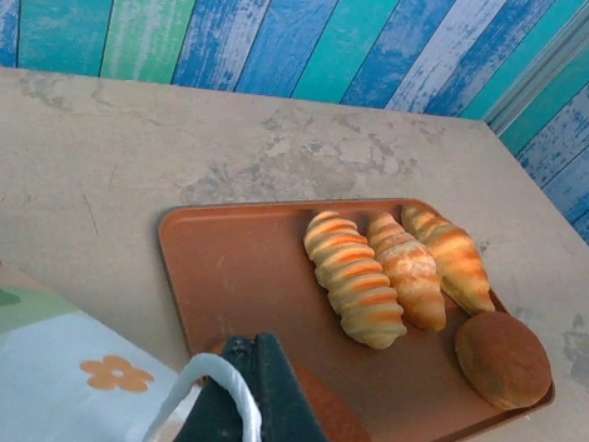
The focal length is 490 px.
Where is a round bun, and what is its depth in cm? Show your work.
Pixel: (504, 356)
Edges: (468, 383), (538, 340)
Span in the image = √((538 - 468)² + (383 - 340)²) = 82 px
Actual span ≈ 8.3 cm
Depth = focal length · actual span / span in the image = 490 · 8.3 / 82 = 49.6 cm
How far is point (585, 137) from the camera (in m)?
0.81
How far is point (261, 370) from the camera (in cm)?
7.6
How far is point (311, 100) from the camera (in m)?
0.73
